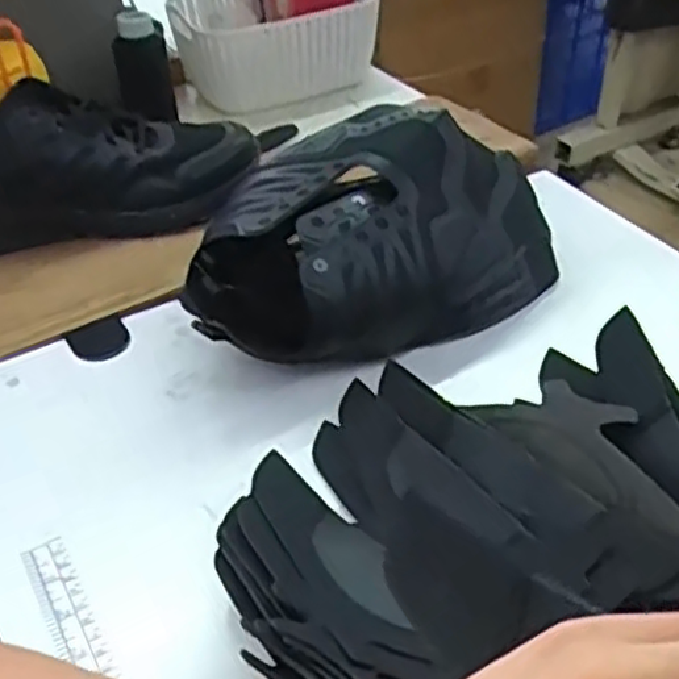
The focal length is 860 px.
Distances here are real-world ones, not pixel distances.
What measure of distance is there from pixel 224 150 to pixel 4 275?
20.1cm

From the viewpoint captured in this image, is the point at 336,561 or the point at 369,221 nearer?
the point at 336,561

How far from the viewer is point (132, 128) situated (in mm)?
726

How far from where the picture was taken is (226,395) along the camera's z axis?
0.56 m

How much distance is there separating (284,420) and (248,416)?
2.5 centimetres

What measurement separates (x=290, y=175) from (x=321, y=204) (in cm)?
3.9

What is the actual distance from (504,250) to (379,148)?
113 millimetres

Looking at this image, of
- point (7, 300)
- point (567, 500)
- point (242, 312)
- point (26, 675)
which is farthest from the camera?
point (7, 300)

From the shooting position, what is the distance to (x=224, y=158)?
709mm

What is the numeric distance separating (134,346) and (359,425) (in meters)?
0.18

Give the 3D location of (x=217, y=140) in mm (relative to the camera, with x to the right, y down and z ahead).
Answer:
(-102, -167, 723)

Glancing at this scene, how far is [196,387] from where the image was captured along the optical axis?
56.6 cm

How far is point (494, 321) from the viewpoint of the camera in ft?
1.96

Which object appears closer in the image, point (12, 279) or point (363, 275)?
point (363, 275)

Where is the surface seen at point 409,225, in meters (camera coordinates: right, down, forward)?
(0.045, -0.073, 0.556)

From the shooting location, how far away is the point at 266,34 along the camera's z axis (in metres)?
0.88

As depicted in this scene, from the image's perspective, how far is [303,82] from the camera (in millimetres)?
912

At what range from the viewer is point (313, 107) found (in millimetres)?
927

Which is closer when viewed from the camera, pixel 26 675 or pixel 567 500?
pixel 26 675

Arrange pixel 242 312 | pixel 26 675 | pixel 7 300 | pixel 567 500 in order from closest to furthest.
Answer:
pixel 26 675 < pixel 567 500 < pixel 242 312 < pixel 7 300

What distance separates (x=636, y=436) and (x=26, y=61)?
60.0 centimetres

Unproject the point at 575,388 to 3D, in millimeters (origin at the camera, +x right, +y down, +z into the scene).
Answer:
(131, 27, 477)

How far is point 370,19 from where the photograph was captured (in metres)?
0.91
